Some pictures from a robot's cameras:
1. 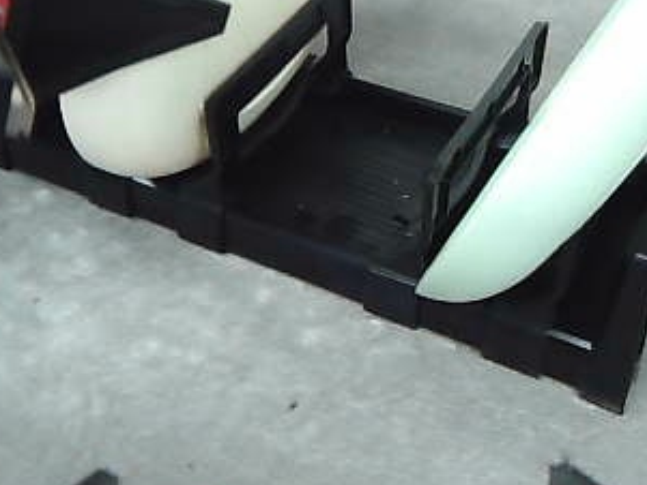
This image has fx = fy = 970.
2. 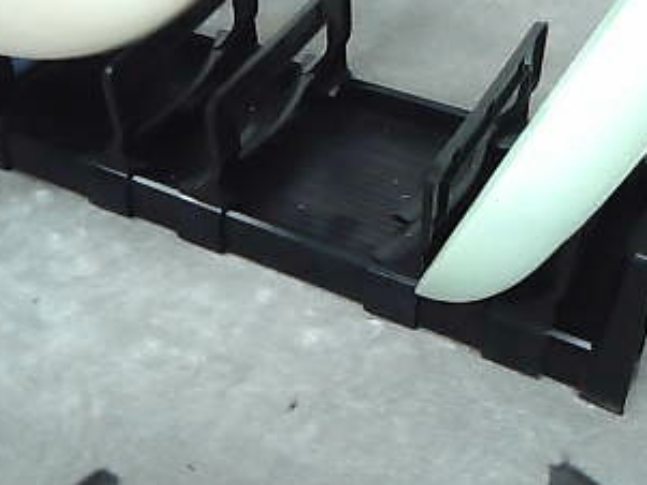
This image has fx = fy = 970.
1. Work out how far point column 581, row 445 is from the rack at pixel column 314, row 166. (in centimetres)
17.7cm
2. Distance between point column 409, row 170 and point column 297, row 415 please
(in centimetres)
13.6cm
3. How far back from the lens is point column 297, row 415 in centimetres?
35.5cm
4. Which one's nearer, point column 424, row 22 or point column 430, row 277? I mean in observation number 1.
point column 430, row 277
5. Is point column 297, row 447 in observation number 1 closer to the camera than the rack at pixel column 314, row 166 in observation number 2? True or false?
true
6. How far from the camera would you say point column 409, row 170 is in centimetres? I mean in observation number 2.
43.8cm
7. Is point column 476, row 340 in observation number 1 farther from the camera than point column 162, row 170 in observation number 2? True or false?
false
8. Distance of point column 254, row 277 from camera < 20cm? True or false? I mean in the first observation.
false
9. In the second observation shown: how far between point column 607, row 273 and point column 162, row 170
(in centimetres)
19.5cm
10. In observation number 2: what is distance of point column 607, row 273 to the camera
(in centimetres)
35.9cm
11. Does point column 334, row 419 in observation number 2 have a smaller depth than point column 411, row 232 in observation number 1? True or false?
true
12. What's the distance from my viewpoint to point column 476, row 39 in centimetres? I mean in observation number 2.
51.3cm
